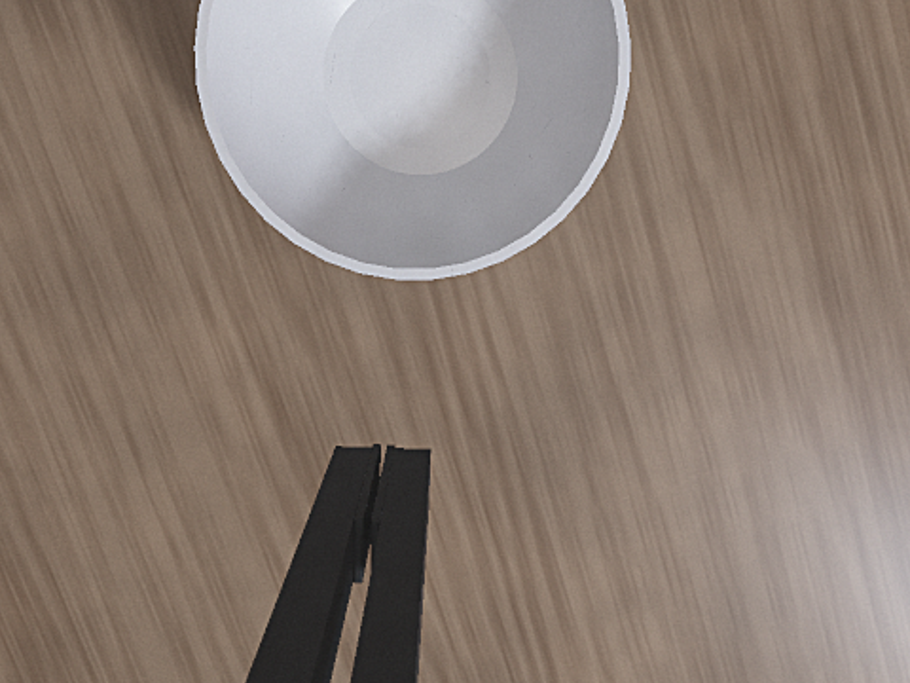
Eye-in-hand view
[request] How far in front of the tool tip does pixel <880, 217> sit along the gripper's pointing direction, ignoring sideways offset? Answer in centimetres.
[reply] Around 11.1cm.
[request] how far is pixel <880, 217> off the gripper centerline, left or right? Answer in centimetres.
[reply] Right: 14.9cm.
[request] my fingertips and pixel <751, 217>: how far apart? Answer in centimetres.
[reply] Around 15.9cm.
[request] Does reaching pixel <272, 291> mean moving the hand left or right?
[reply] Left.
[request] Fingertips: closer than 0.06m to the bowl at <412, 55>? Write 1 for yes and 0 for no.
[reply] 0
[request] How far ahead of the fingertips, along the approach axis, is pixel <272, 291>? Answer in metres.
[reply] Around 0.114m.
